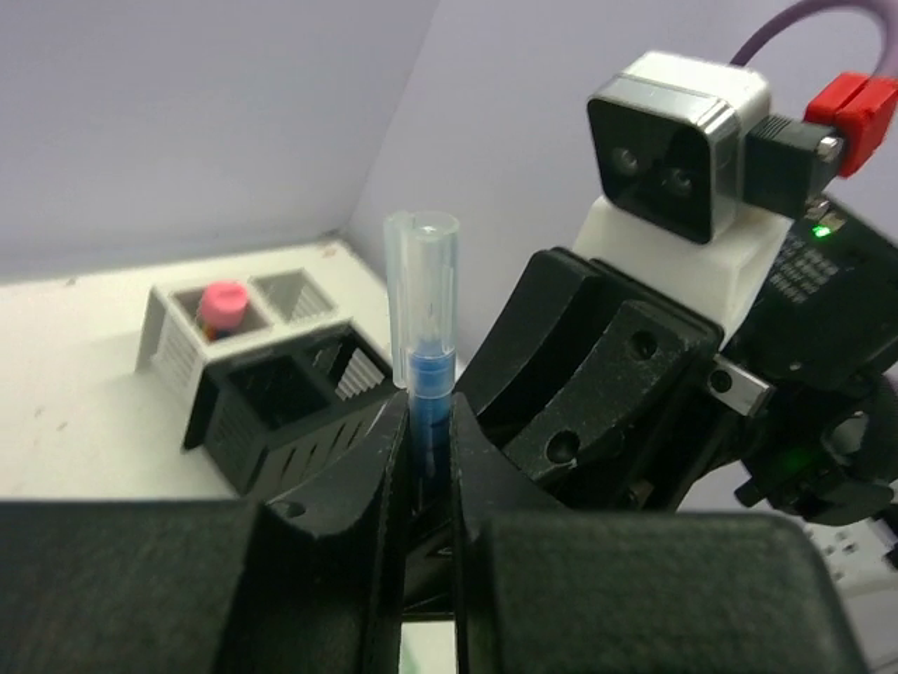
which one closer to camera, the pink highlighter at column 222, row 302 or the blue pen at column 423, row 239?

The blue pen

